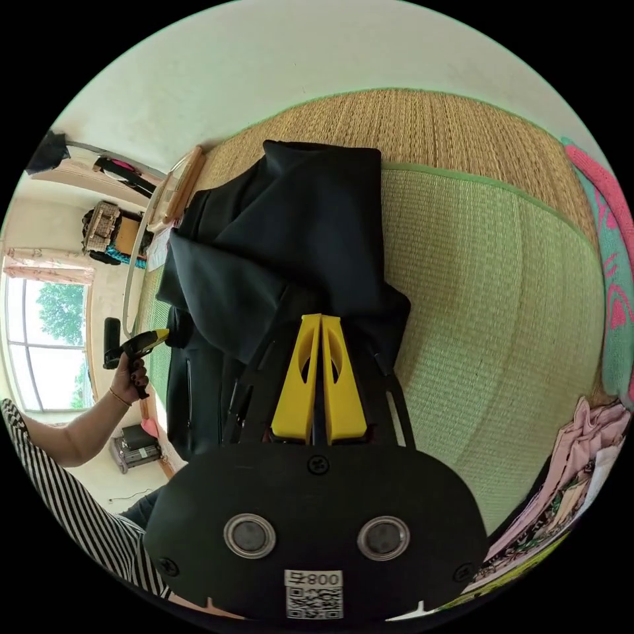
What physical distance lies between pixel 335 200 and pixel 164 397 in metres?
1.02

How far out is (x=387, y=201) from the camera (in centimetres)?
27.1

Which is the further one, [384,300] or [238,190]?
[238,190]

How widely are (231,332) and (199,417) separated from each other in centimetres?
38.5

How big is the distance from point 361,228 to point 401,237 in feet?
0.25

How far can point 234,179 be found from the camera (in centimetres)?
36.9

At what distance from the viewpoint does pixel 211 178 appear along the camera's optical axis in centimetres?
55.1

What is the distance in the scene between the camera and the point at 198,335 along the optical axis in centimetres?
50.0

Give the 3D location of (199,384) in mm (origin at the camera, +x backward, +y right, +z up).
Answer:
(-495, -382, -197)

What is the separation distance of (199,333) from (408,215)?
23.92 inches

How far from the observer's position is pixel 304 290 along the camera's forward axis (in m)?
0.28

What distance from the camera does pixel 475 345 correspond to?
209 mm

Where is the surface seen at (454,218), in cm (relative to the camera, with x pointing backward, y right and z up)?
(-22.1, 21.6, 16.6)

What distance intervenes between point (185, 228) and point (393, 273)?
1.823 ft

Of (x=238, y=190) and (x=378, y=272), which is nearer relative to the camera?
(x=378, y=272)

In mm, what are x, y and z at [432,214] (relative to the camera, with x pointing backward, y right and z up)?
(-237, 183, 175)

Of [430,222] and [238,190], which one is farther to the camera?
[238,190]

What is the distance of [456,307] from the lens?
22.5 cm

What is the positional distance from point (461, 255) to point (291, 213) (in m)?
0.28

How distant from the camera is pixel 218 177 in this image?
522mm

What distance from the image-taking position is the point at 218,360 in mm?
450
